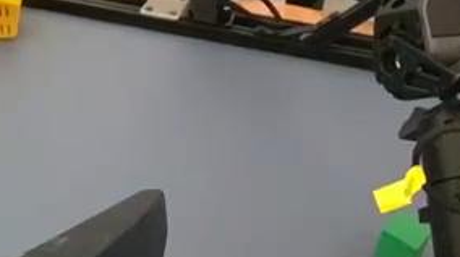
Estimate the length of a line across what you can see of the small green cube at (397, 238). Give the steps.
Actual span ≈ 3.1 cm
Endpoints: (382, 232), (423, 249)
Span in pixels = √((423 − 382)² + (249 − 232)²) = 44 px
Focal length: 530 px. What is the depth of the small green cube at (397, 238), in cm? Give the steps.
Distance = focal length × actual span / span in pixels = 530 × 3.1 / 44 = 37.3 cm
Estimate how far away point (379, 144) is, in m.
0.538
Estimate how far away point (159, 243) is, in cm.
10.2
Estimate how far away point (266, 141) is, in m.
0.511
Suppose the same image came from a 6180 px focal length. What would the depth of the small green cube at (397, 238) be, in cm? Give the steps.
Distance = focal length × actual span / span in pixels = 6180 × 3.1 / 44 = 435.4 cm
